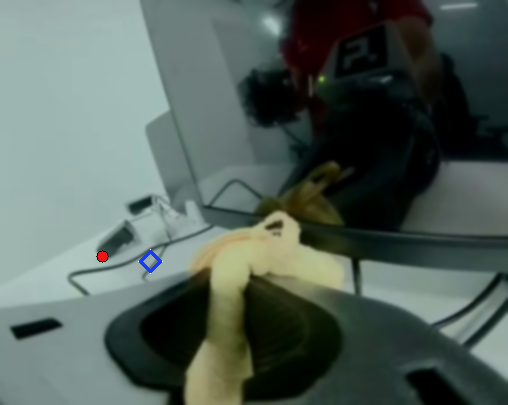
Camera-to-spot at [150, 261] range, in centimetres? It's 30.6 centimetres away.
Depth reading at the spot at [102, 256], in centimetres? 30.9 centimetres from the camera.
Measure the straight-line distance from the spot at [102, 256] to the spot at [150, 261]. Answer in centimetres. approx 13.9 centimetres
